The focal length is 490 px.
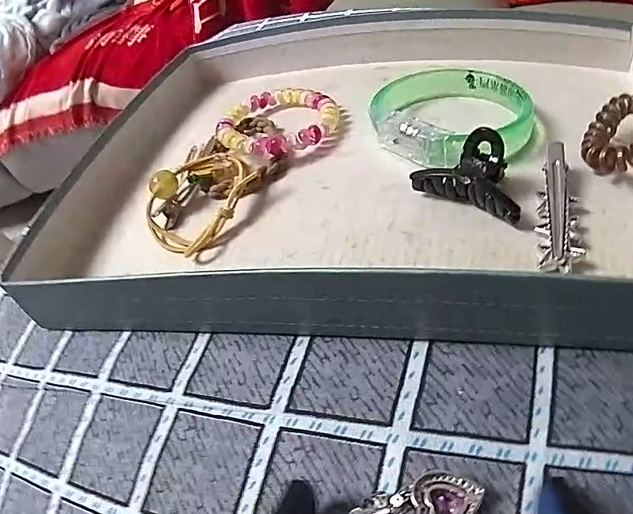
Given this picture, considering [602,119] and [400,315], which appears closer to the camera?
[400,315]

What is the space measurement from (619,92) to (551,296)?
0.601 ft

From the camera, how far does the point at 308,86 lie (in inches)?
11.28

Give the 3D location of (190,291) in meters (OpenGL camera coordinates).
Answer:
(-0.040, -0.009, -0.152)

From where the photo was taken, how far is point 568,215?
6.30 inches

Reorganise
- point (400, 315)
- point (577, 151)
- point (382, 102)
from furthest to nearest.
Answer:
point (382, 102), point (577, 151), point (400, 315)

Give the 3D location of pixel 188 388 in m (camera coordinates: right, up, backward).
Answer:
(-0.045, -0.042, -0.159)

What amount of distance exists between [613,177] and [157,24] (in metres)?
0.976

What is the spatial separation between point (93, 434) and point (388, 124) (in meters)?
0.171

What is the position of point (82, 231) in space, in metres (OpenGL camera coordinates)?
(-0.121, 0.019, -0.233)

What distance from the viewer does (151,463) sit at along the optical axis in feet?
0.470

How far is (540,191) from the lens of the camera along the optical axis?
0.172m

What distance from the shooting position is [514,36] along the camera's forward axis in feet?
0.827

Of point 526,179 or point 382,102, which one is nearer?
point 526,179

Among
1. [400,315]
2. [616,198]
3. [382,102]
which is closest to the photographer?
[400,315]

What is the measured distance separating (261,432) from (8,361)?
15.3cm

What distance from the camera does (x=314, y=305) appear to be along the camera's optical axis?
0.144 m

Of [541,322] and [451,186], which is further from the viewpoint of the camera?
[451,186]

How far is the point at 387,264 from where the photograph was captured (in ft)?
0.556

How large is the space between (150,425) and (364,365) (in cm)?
7.7

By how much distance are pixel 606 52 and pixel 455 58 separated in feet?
0.298

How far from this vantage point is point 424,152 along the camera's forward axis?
7.70 inches

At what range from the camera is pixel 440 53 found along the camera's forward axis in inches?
10.83
